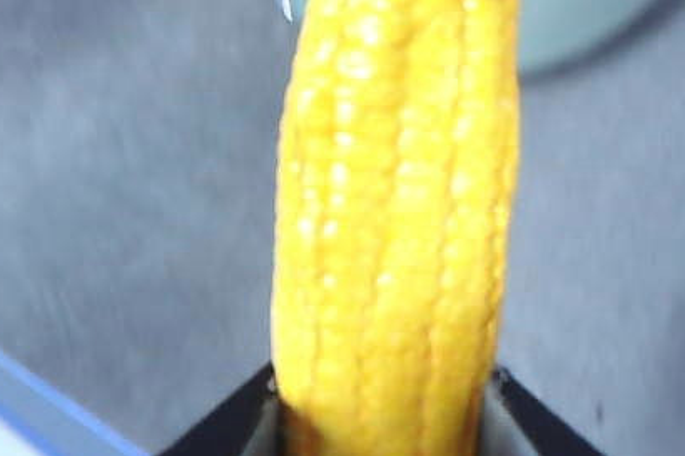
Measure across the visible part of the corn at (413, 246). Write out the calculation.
True size ~ 3.4 cm
Edge pixels: (276, 241), (505, 250)
Size in pixels = sqrt((505 - 276)**2 + (250 - 241)**2) = 229 px
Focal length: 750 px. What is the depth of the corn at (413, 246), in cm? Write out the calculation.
Depth = focal length * true size / size in pixels = 750 * 3.4 / 229 = 11.1 cm
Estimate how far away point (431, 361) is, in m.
0.111
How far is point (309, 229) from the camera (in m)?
0.108
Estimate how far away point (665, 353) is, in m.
0.350
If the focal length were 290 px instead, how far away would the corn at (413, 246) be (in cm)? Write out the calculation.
Depth = focal length * true size / size in pixels = 290 * 3.4 / 229 = 4.3 cm
